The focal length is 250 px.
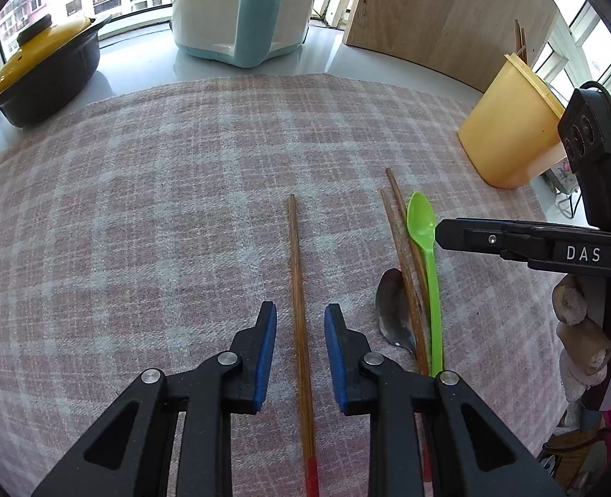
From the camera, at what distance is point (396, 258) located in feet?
0.548

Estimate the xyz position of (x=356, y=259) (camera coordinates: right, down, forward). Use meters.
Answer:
(0.032, 0.007, 0.159)

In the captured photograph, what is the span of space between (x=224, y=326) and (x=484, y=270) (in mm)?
215

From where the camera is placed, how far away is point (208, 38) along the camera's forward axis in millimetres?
174

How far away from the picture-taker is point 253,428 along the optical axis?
10.9cm

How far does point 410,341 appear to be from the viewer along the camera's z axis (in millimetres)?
145

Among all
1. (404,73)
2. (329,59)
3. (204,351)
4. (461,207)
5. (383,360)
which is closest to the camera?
(383,360)

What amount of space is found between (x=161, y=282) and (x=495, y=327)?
25.8cm

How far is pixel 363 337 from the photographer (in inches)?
3.58

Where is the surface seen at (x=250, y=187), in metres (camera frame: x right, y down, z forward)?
(-0.036, -0.040, 0.159)

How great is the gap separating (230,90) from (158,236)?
5.91 inches

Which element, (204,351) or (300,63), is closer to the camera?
(204,351)

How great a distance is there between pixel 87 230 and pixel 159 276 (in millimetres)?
67

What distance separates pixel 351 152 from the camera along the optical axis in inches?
7.58

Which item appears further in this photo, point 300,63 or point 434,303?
point 300,63

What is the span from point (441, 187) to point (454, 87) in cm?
32.5

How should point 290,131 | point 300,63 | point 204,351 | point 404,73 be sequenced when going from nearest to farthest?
1. point 204,351
2. point 290,131
3. point 300,63
4. point 404,73

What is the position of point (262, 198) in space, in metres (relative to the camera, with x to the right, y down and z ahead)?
(-0.027, -0.032, 0.159)

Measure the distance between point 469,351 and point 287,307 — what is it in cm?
14.7

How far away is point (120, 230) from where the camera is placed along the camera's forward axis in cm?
12.8

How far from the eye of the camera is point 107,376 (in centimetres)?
9.6

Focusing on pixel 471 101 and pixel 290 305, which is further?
pixel 471 101

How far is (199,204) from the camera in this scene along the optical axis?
0.482 ft
